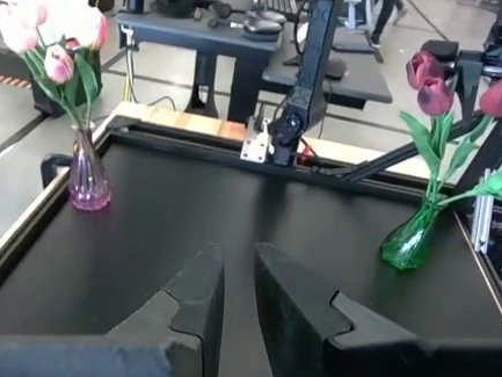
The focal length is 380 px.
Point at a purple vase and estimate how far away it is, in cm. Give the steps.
Location: (88, 175)
Opposite edges: (70, 172), (102, 166)
Size in pixels = √((102 − 70)² + (172 − 166)²) = 33 px
True size ≈ 5.1 cm
Depth = focal length × true size ÷ size in pixels = 380 × 5.1 ÷ 33 = 58.7 cm
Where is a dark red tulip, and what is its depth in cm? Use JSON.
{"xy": [500, 100], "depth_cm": 40.8}
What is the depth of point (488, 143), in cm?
65.6
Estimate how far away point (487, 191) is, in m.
0.45
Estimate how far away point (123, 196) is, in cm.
67.0
